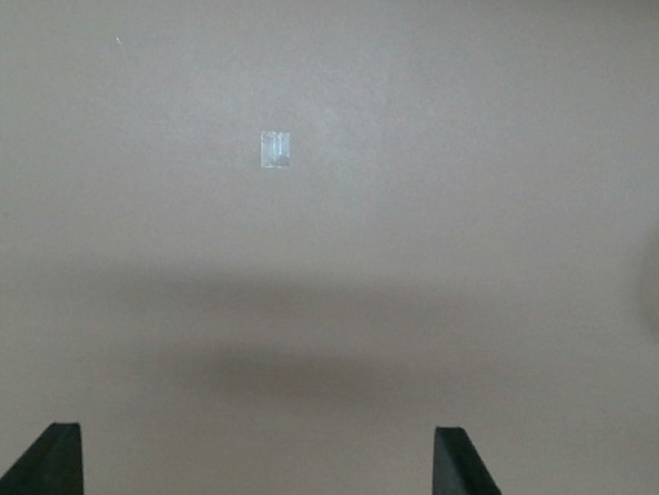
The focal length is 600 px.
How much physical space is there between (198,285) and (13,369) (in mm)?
179

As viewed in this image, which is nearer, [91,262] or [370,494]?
[91,262]

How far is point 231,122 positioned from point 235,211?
0.075 m

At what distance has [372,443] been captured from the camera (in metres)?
0.529

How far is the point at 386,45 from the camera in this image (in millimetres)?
495

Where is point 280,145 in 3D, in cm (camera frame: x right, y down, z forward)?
(-4.2, -8.7, 49.9)

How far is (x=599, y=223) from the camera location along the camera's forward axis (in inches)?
20.48

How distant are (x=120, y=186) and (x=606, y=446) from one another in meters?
0.477

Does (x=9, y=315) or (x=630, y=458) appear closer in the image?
(x=9, y=315)

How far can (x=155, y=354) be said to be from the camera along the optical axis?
0.511 meters

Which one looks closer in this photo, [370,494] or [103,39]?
[103,39]

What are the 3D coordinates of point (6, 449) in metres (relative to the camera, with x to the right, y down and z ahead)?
(-0.282, 0.176, 0.513)

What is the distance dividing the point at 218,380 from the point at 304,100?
0.250m

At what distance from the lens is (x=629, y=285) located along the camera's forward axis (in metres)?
0.527

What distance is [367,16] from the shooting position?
0.492 m

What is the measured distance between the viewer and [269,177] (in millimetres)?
501

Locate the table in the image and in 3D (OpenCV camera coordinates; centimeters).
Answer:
[258,452], at (-6.2, 17.8, 52.5)

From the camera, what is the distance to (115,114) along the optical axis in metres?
0.489
